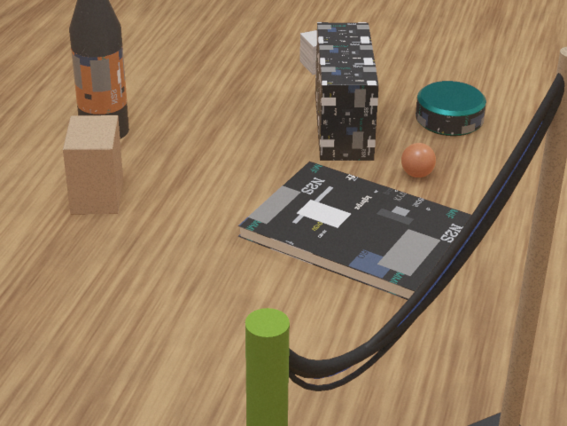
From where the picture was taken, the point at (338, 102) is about 1.31 meters away.
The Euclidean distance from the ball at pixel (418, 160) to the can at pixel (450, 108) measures 0.12 meters.
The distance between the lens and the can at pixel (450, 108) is 1.39 meters.
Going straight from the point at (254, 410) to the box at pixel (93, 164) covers 0.52 meters.
